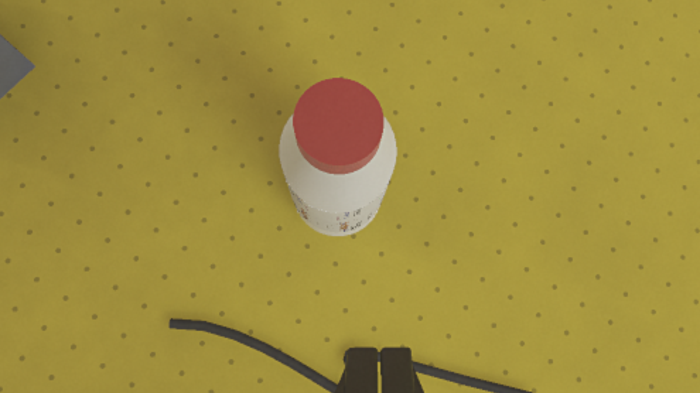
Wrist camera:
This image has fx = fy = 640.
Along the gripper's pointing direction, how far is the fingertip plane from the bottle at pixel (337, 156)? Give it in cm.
To be level with the bottle at pixel (337, 156), the gripper must still advance 6.6 centimeters.
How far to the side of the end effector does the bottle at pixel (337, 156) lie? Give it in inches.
Centering the tool tip on the bottle at pixel (337, 156) calls for a sideways translation of 0.5 inches left.
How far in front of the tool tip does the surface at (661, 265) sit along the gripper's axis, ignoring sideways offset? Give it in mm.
The axial distance from the jaws to the surface at (661, 265) is 168 millimeters.
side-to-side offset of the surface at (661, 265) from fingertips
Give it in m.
Measured sideways from the fingers, the position of the surface at (661, 265) is 0.147 meters right.
